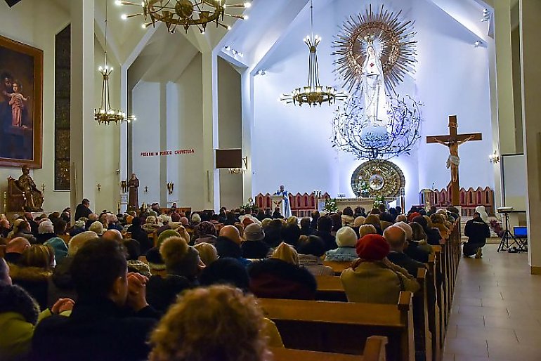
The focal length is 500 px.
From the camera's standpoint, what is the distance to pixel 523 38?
738 centimetres

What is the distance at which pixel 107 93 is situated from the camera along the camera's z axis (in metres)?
14.5

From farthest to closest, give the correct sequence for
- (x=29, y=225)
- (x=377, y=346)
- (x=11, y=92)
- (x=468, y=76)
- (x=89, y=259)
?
(x=468, y=76) → (x=11, y=92) → (x=29, y=225) → (x=89, y=259) → (x=377, y=346)

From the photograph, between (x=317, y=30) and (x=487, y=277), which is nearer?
(x=487, y=277)

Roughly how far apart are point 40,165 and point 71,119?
3.37 m

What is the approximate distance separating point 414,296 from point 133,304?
5.70 ft

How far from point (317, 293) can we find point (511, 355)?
5.43 feet

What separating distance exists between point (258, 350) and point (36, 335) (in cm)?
104

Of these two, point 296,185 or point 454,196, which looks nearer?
point 454,196

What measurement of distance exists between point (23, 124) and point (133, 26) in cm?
415

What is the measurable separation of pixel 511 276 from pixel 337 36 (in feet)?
41.6

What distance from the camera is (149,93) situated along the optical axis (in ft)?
55.8

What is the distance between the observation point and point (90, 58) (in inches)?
419

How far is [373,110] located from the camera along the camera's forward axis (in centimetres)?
1694

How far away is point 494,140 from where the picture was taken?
46.3ft

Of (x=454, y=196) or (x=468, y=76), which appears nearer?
(x=454, y=196)

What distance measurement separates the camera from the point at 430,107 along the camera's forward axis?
16719 mm

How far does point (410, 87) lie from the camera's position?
671 inches

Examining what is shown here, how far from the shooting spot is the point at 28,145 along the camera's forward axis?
42.0ft

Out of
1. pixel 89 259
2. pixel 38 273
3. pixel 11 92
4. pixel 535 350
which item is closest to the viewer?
pixel 89 259

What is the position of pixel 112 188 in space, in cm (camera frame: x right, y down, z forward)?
(-463, 24, 1452)

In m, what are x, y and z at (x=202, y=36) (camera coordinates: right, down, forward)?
(-1.98, -4.21, 14.48)

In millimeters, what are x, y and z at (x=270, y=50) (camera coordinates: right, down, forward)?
(-12, -4429, 16969)
